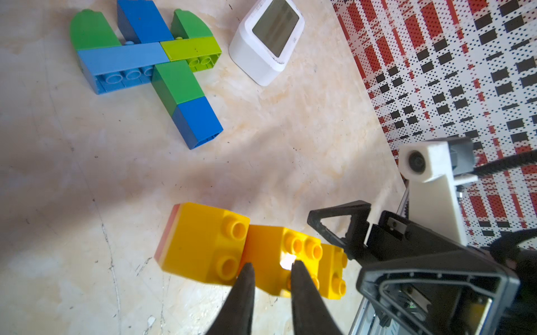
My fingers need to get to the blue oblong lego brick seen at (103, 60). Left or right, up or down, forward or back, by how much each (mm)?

left: 137 / up: 90 / forward: 111

